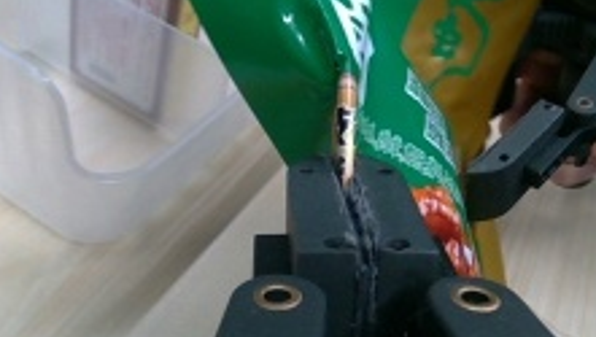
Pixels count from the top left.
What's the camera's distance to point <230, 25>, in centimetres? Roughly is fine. Approx. 12 cm.
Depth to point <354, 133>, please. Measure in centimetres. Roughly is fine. Approx. 11 cm.
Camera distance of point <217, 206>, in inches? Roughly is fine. Approx. 11 in.
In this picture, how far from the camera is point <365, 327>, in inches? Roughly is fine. Approx. 3 in.
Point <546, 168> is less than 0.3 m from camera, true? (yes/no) Yes.
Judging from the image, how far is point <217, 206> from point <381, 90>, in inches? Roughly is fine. Approx. 6 in.
